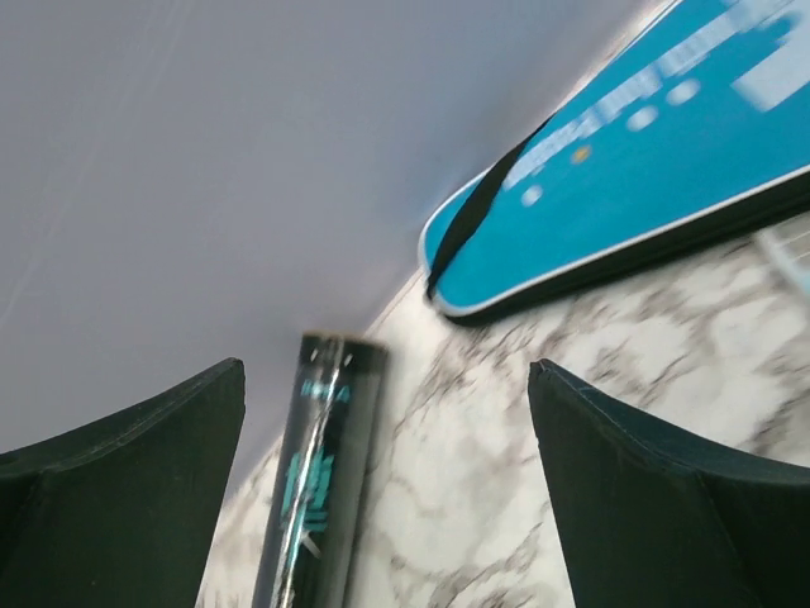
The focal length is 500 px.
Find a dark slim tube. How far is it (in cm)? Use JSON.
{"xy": [338, 379], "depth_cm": 35.4}
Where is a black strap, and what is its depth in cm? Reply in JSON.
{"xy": [476, 208], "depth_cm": 35.0}
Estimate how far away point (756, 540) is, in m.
0.05
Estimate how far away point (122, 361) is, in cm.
33.1
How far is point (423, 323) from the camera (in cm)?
39.4
